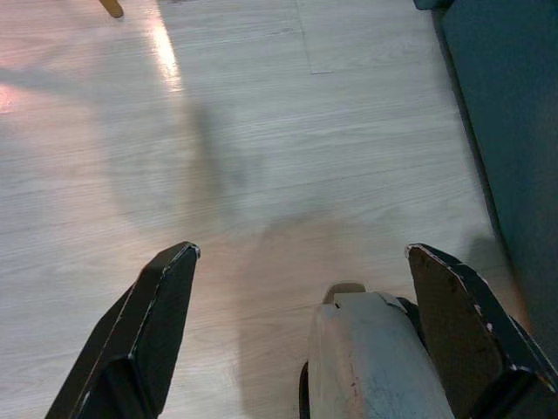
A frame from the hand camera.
what depth is point (148, 229) at
Reply in plain English.
Answer:
Somewhere near 21.3 inches.
Distance of point (240, 24) from the lens? Reply in plain English.
Answer:
About 24.0 inches.
Tell me the distance from the viewpoint to point (124, 88). Reply in plain English.
Answer:
Close to 22.8 inches.
